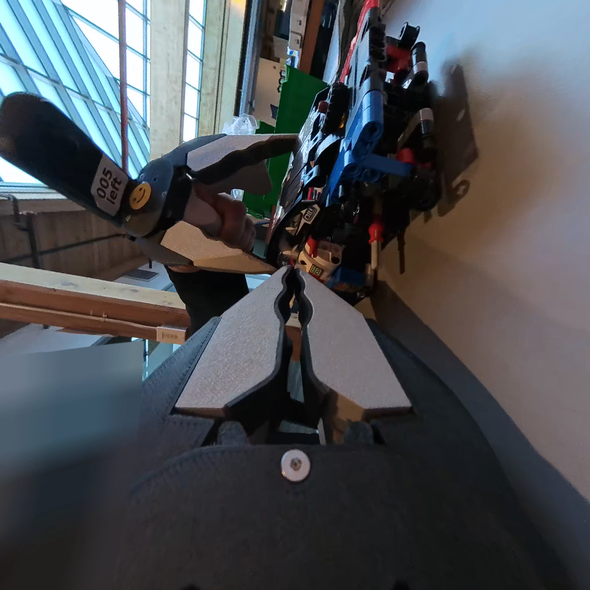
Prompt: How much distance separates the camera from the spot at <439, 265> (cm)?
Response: 10.4 centimeters

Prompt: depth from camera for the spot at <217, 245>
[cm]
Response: 17.6 centimeters

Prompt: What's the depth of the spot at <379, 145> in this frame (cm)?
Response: 11.3 centimeters

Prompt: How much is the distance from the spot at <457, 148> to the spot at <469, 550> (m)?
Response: 0.130 meters

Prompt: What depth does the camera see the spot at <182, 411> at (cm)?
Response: 6.4 centimeters

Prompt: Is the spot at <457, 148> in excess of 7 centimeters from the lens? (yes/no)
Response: yes

